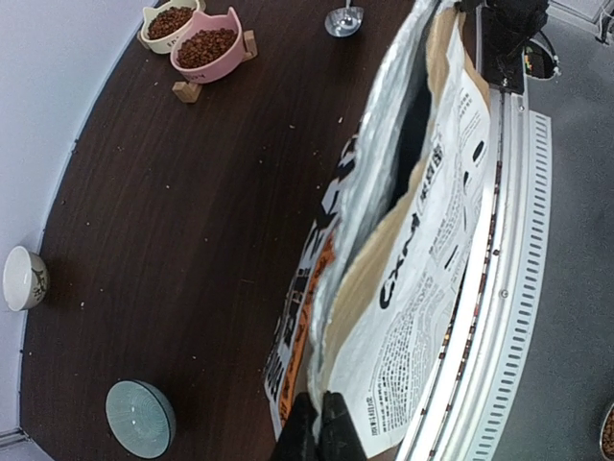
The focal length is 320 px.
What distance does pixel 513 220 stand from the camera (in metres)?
0.36

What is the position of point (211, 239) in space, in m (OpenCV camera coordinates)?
(-0.141, -0.001, 0.421)

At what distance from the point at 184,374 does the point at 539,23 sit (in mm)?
681

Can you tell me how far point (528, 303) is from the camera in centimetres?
34.1

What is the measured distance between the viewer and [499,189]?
0.38 meters

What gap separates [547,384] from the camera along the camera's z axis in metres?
0.32

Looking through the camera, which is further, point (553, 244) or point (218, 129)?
point (218, 129)

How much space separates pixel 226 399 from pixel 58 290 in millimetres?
379

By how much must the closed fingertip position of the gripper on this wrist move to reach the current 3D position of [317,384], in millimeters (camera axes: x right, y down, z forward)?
(-1, -15, -13)

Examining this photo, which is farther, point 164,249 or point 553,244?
point 164,249

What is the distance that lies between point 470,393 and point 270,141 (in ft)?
1.40

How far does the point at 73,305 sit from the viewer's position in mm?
442

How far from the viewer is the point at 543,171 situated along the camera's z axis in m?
0.37

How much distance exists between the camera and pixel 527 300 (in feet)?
1.12

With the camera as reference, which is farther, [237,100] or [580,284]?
[237,100]

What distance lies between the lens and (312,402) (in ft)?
0.27

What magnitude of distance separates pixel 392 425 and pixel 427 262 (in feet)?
0.31

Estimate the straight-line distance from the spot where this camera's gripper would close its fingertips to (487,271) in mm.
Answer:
341

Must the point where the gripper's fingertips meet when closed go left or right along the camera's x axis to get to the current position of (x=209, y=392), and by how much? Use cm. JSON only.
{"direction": "left", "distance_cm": 14.2}

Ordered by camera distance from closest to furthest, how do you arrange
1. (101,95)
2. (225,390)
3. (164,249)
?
(225,390) → (164,249) → (101,95)

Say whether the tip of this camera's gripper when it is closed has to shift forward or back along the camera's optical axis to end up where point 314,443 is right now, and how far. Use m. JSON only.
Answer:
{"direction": "back", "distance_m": 0.024}

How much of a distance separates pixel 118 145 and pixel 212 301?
1.112 feet

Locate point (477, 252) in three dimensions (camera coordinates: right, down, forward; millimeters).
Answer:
(201, 15, 366)

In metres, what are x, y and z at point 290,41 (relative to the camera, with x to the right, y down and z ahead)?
(-0.042, -0.332, 0.470)

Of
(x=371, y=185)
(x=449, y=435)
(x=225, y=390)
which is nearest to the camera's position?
(x=371, y=185)

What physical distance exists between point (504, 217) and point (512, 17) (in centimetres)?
27.8

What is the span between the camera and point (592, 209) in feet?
1.13
